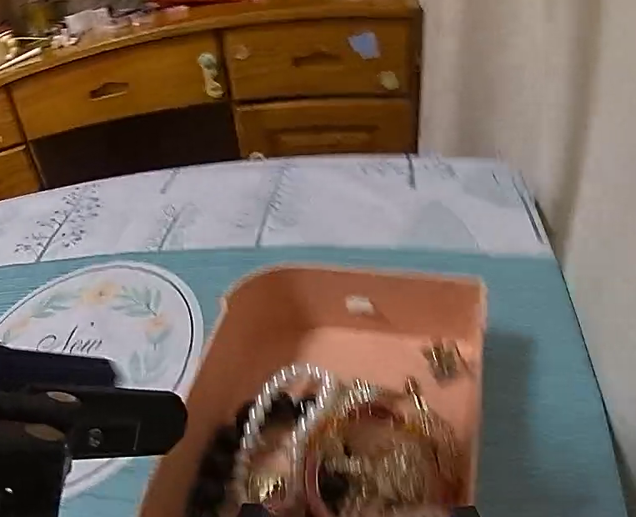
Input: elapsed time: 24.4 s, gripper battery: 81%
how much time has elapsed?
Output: 24.4 seconds have elapsed.
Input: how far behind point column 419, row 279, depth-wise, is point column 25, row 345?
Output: ~6.3 cm
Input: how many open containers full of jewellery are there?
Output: just one
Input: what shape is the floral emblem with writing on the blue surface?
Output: round or oval
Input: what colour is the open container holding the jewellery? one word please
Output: pink
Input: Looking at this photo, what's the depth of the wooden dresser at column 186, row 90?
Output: ~99.0 cm
